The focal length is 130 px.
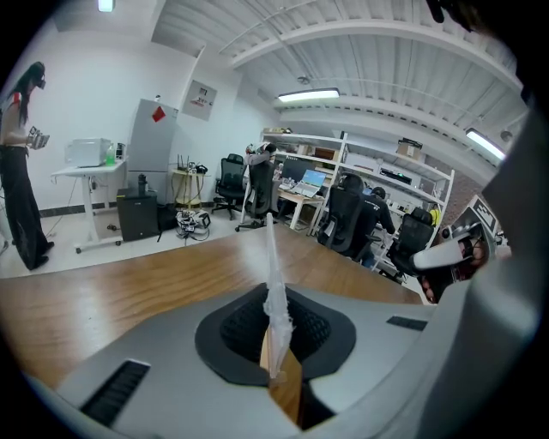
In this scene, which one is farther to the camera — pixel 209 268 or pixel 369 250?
pixel 369 250

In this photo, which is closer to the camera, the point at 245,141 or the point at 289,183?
the point at 289,183

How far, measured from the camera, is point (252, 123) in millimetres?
2599

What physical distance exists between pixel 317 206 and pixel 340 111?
2441mm

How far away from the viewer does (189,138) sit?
167.5 cm

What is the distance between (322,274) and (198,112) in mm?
2610

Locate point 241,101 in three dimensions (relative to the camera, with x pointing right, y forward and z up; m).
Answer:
(-0.668, 2.143, 2.428)

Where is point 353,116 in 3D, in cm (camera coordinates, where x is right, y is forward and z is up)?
(185.3, 225.2, 233.4)

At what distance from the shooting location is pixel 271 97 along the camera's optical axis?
8.710 ft

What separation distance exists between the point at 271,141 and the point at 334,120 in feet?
5.512

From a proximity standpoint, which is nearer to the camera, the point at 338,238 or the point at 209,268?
the point at 209,268

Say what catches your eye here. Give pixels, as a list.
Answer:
- card holder [269, 256]

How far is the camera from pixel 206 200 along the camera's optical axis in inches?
94.63

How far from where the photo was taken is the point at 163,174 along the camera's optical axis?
1357 mm

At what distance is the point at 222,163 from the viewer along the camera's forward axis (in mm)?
2274

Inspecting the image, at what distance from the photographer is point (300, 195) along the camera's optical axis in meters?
1.786

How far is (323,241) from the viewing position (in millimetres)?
1367

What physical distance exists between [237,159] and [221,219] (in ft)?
4.075
